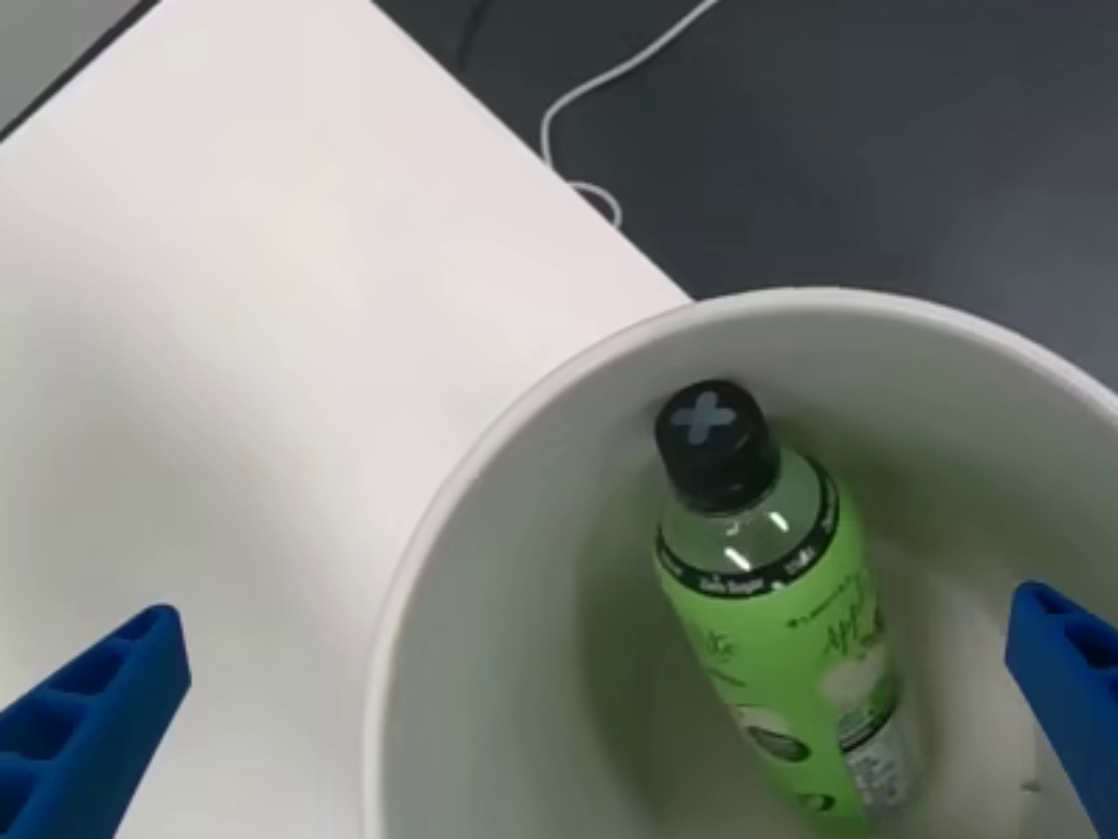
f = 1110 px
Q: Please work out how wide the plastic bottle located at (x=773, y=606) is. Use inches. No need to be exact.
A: roughly 2 in
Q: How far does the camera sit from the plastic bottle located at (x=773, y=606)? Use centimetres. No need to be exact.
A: roughly 31 cm
